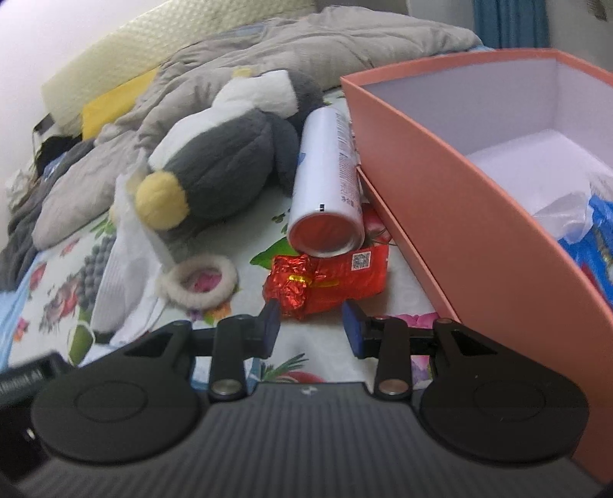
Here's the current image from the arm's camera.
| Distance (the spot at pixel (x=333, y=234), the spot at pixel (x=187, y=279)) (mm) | 137 |
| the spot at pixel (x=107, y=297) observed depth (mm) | 220 |
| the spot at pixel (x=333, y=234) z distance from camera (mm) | 214 |
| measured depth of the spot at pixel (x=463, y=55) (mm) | 199 |
